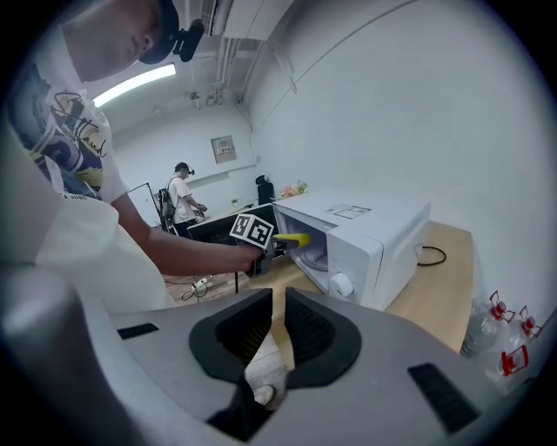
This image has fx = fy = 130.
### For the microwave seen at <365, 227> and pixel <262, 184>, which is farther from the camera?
Pixel <262, 184>.

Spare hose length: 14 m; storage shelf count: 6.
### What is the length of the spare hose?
The spare hose is 14 m long.

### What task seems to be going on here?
Using or cleaning a microwave.

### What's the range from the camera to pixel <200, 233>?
Approximately 1.5 feet.

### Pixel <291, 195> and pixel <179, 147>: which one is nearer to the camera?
Pixel <291, 195>.

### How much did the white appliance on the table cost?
Can't tell from the photo.

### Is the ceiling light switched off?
No, the ceiling light is on.

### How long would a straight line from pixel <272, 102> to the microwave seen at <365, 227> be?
Approximately 7.3 feet.

